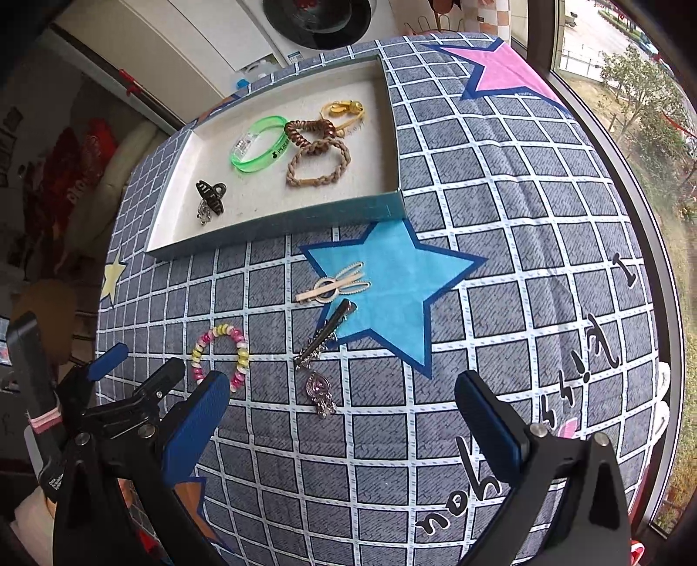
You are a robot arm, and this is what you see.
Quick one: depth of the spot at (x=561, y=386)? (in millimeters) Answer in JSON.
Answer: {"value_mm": 126}
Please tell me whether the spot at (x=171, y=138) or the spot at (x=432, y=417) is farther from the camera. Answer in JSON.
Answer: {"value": "spot at (x=171, y=138)"}
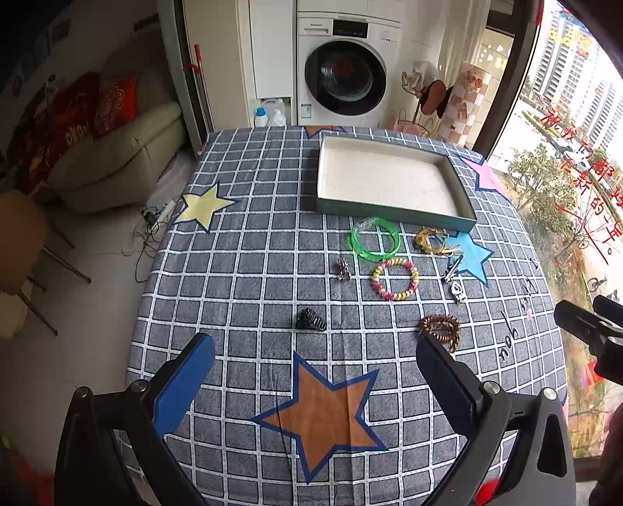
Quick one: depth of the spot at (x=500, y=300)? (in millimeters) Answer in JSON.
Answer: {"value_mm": 313}
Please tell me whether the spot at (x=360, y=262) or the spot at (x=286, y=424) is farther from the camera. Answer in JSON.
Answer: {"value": "spot at (x=360, y=262)"}
